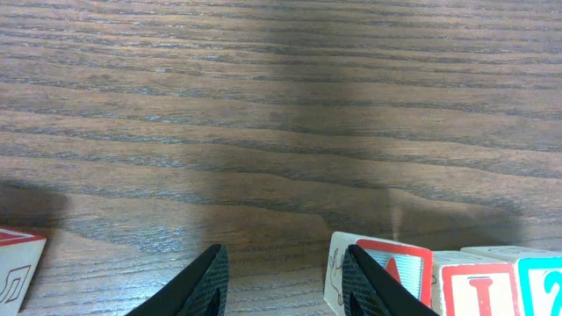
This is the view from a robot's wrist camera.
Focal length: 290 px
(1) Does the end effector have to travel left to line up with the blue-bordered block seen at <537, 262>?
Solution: no
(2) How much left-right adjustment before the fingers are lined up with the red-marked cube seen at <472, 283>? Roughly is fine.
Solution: right: 3 inches
